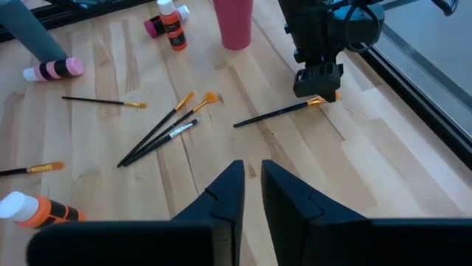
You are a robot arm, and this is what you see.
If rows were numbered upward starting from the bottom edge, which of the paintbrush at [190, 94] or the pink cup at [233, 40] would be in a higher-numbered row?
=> the pink cup
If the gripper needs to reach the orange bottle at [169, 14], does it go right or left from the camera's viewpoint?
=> left
